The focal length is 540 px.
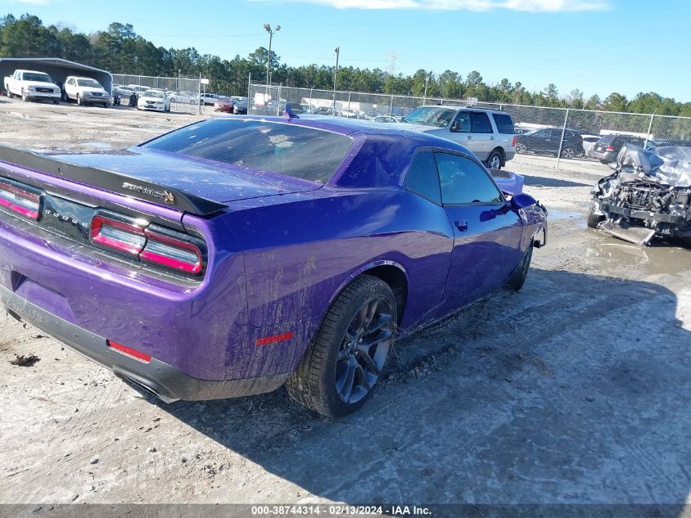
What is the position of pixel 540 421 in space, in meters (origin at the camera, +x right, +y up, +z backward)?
(1.17, -0.98, -3.25)

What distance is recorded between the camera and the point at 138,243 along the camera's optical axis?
2.29m

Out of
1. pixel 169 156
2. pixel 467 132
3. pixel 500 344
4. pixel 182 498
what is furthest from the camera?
pixel 467 132

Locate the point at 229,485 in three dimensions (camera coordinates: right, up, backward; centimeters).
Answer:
(-53, -103, -246)

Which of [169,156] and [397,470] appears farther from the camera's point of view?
[169,156]

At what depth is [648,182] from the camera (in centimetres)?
886

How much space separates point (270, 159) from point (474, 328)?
91.2 inches

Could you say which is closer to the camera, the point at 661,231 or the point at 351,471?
the point at 351,471

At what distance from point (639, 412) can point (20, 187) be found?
3.87m

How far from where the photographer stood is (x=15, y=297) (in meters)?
2.64

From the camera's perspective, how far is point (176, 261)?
2208 millimetres

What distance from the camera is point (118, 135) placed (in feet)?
57.8

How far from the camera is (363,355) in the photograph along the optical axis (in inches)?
121

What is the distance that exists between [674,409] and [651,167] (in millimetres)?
6833

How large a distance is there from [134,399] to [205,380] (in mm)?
1060

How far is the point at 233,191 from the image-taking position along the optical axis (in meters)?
2.55

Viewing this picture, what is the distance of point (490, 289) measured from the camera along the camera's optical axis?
458 centimetres

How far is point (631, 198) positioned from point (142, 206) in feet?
28.7

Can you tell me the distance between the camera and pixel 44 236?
2.55 meters

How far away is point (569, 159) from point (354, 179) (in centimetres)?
2503

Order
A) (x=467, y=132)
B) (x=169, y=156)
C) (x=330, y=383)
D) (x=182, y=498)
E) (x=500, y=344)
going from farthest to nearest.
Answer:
(x=467, y=132) > (x=500, y=344) > (x=169, y=156) > (x=330, y=383) > (x=182, y=498)

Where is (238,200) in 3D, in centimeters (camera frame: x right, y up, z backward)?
(-47, 26, -240)

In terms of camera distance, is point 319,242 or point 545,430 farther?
point 545,430
